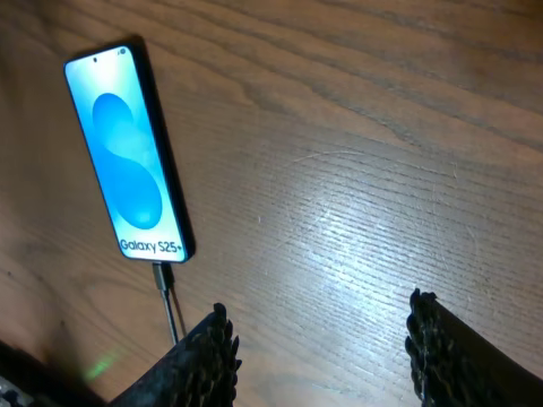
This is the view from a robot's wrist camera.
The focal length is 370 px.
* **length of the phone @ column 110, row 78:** 0.156 metres
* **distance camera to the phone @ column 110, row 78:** 0.247 metres
